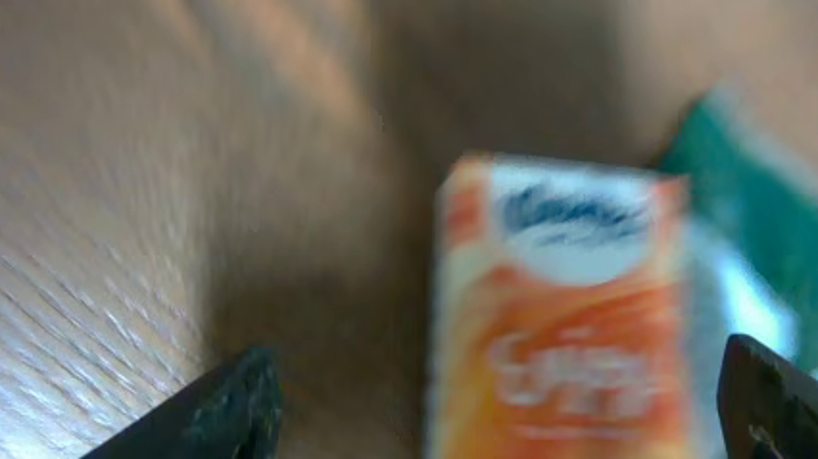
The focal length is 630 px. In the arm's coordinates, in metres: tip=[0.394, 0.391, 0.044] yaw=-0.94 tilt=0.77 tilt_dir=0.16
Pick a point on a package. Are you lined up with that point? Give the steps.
Package: pixel (563, 438)
Where the gripper would land if lowered straight down: (447, 385)
Gap right in the image ~ 0.021 m
Gap up in the image ~ -0.009 m
Image right, in the arm's axes = (cos(yaw), sin(yaw)) = (cos(-0.94), sin(-0.94)) = (0.590, -0.808)
Image up, in the arm's axes = (-sin(yaw), cos(yaw)) = (0.808, 0.590)
Move = gap right * image right + gap up * image up = 0.021 * (0.590, -0.808) + (-0.009) * (0.808, 0.590) = (0.005, -0.022) m
Target = tip + move = (0.394, 0.391) + (0.005, -0.022) = (0.399, 0.369) m
Distance to move = sqrt(0.005**2 + (-0.022)**2) = 0.023 m
Lined up (within 0.02 m)? 0.023 >= 0.02, so no
